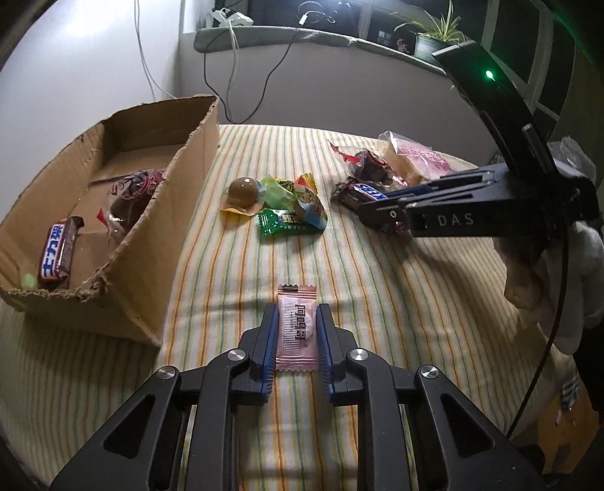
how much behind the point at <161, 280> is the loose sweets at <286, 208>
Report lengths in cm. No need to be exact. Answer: 8 cm
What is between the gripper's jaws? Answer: A small pink packet is between the gripper's jaws.
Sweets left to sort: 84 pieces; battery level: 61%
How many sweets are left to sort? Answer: There are 84 pieces left to sort.
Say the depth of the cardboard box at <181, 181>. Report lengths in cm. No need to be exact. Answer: 12 cm
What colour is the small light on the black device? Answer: Bright green
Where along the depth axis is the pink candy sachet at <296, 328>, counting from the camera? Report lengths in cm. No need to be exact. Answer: 11 cm
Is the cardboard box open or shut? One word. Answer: Open
